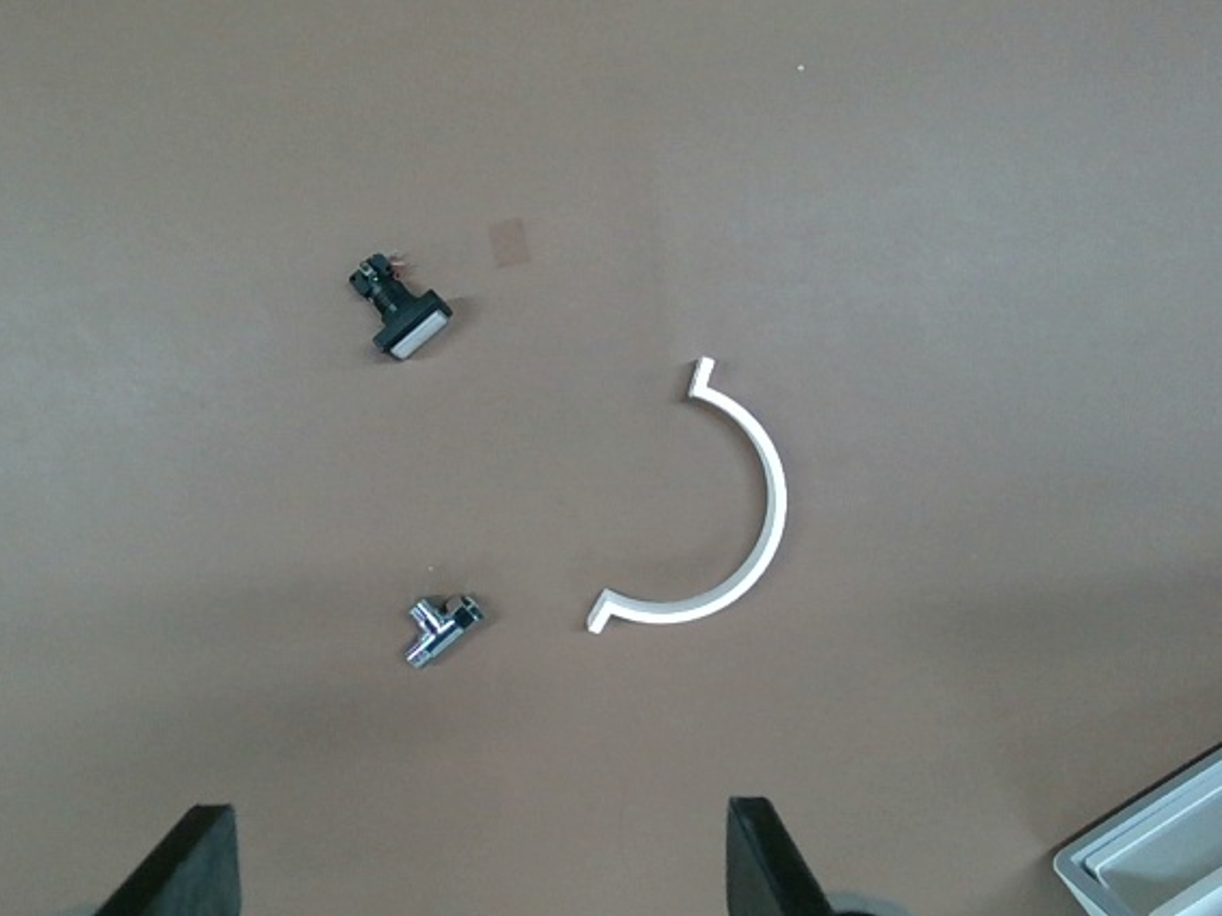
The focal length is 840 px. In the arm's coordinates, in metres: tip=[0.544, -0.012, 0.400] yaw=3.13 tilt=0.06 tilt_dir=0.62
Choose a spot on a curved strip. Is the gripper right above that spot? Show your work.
Curved strip: at (611, 604)
Spot straight below the gripper: (555, 522)
Gap right in the picture ~ 0.036 m
Gap up in the picture ~ -0.054 m
Picture right, in the arm's axes = (cos(yaw), sin(yaw)) = (cos(3.13), sin(3.13)) = (-1.000, 0.012)
Picture up, in the arm's axes = (-sin(yaw), cos(yaw)) = (-0.012, -1.000)
Move = gap right * picture right + gap up * picture up = 0.036 * (-1.000, 0.012) + (-0.054) * (-0.012, -1.000) = (-0.035, 0.054) m
Goal = tip + move = (0.544, -0.012) + (-0.035, 0.054) = (0.509, 0.042) m
Length of the move = sqrt((-0.035)**2 + 0.054**2) = 0.064 m
Lined up (within 0.02 m)? 0.064 >= 0.02, so no
